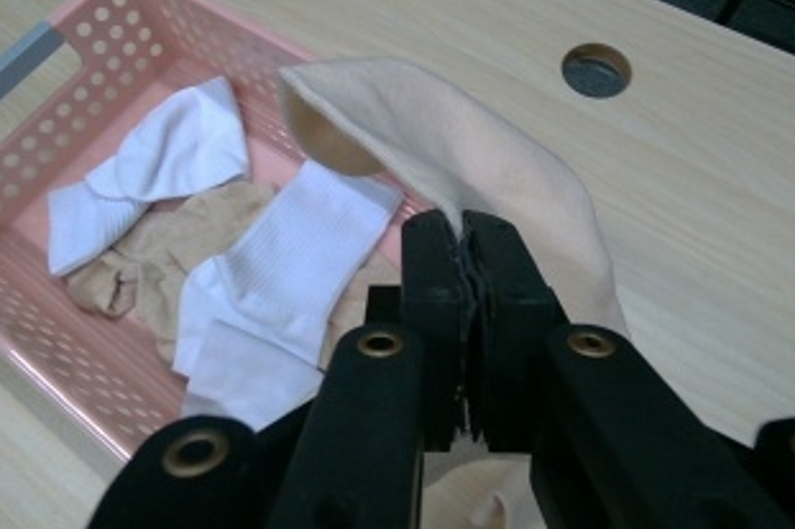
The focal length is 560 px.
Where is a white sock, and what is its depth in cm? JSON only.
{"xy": [182, 154], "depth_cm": 36.7}
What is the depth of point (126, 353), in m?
0.33
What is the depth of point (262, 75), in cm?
35.8
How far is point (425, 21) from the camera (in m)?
0.42
